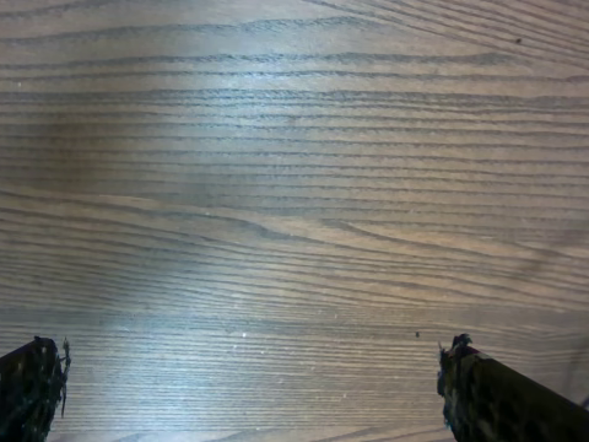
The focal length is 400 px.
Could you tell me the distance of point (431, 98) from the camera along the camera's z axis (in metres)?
0.255

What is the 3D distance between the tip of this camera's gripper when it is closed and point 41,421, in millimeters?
49

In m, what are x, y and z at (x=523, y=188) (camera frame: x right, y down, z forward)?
(0.160, -0.023, 0.295)

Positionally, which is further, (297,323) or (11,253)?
(297,323)

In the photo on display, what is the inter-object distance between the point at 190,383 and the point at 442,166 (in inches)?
8.71

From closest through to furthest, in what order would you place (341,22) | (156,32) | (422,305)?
1. (156,32)
2. (341,22)
3. (422,305)

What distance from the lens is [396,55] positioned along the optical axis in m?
0.241

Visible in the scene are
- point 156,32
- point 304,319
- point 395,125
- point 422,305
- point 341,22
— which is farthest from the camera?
point 422,305

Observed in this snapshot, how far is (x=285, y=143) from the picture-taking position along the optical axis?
236 mm

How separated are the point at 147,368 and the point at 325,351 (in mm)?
122

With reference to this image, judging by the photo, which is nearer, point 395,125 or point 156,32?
point 156,32

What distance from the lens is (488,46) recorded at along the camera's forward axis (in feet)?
0.842

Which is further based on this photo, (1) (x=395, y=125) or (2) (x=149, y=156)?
(1) (x=395, y=125)

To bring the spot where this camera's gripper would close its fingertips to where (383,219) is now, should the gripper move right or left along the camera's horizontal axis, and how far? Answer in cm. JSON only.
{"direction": "right", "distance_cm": 6.7}

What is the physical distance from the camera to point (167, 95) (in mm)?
209

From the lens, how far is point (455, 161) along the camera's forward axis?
0.273 meters

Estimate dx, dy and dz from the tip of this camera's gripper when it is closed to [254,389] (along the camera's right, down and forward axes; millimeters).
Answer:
(-19, 85, 184)

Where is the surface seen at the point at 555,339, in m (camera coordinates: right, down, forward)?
(0.215, 0.098, 0.349)

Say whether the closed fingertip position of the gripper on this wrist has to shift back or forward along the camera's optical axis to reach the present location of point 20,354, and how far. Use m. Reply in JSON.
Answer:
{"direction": "back", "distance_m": 0.017}

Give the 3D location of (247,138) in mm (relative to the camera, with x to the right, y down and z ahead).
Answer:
(-28, -48, 228)

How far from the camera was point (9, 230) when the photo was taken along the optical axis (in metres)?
0.204

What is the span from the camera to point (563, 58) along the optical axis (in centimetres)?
27.5

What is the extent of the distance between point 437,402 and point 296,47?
0.951 feet

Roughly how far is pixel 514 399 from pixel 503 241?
0.832 ft

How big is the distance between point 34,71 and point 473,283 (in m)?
0.312

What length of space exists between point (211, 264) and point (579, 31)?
0.917ft

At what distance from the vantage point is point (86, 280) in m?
0.223
